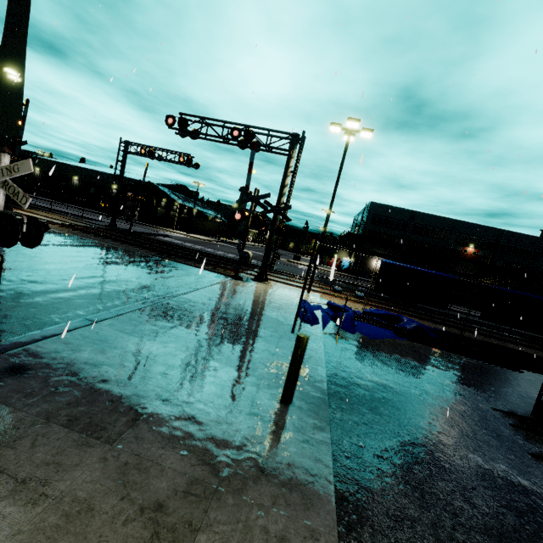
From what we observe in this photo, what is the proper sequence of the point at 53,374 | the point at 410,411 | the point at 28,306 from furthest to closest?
the point at 28,306 > the point at 410,411 > the point at 53,374

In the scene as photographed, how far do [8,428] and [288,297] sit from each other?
1152 centimetres

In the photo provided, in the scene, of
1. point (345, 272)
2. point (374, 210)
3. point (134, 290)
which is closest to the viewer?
point (134, 290)

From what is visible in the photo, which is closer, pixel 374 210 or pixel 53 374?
pixel 53 374

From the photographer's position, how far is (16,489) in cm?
233

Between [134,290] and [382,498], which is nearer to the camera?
[382,498]

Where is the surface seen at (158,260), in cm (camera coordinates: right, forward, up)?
(-699, 1675, 65)

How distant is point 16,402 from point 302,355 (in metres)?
3.77

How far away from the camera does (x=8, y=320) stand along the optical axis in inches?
219

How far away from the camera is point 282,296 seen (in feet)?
45.0

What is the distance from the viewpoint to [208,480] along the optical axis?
9.34 feet

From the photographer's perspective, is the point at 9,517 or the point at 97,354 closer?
the point at 9,517

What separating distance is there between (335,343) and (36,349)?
7462mm

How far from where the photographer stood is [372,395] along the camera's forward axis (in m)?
5.89

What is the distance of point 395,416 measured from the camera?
5.29 meters

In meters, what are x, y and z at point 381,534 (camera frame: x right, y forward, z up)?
(1.16, 2.87, -2.79)

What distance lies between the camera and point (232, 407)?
13.5 feet

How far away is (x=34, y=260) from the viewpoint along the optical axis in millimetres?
10383

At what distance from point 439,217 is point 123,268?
2261 inches

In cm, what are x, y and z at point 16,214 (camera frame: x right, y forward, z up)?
(-318, 339, 72)

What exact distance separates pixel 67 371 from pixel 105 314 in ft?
8.10

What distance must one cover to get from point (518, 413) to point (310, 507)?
7138mm

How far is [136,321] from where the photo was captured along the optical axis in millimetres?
6406
